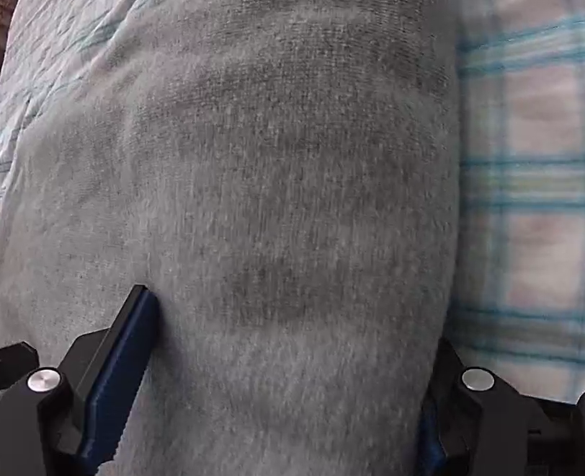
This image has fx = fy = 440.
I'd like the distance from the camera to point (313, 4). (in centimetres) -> 8.4
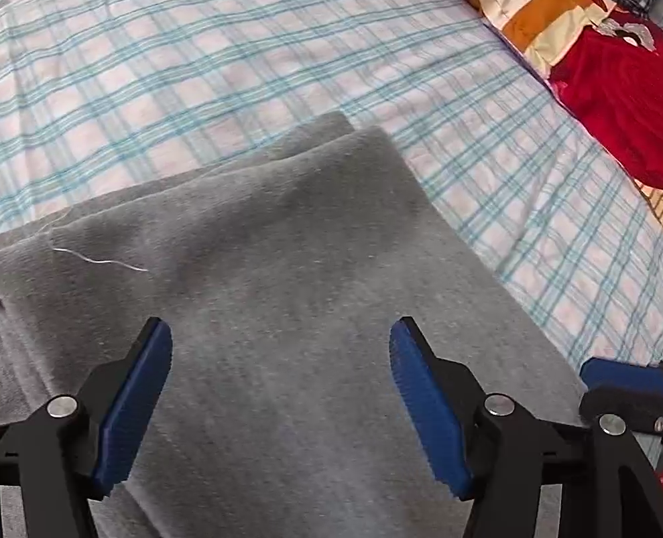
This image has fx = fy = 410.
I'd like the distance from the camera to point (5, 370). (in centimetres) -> 11.3
